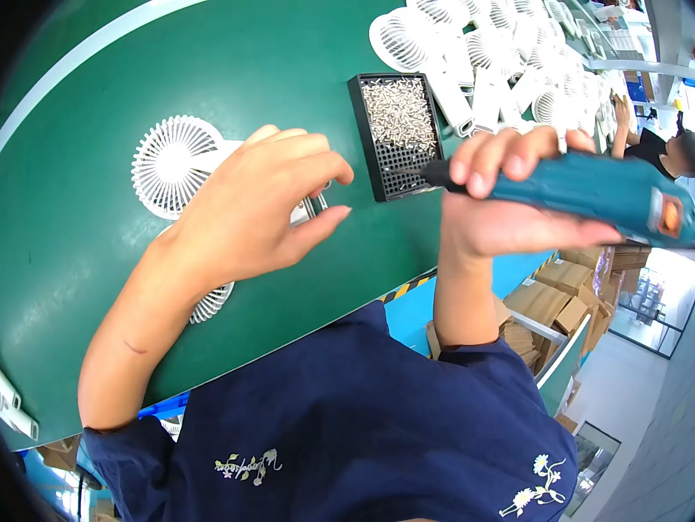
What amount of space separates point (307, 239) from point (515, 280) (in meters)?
1.882

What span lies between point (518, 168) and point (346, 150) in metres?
0.177

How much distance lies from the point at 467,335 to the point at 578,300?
1803mm

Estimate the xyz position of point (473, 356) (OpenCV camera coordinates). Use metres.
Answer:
(0.157, 0.120, 0.291)

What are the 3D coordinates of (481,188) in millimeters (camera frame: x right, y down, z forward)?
(81, -45, 143)

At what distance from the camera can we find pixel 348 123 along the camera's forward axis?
24.7cm

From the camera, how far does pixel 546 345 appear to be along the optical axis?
4.275 feet

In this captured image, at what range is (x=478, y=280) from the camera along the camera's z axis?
217 mm

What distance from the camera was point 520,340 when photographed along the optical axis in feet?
3.389

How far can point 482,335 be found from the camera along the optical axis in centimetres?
29.3

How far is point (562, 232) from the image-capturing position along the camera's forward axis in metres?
0.120

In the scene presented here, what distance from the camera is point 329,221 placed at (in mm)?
193

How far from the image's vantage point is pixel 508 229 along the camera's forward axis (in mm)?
143

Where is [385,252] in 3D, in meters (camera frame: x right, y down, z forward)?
(0.043, -0.010, 0.300)

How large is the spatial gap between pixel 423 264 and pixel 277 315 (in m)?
0.187

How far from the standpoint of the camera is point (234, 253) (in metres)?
0.150
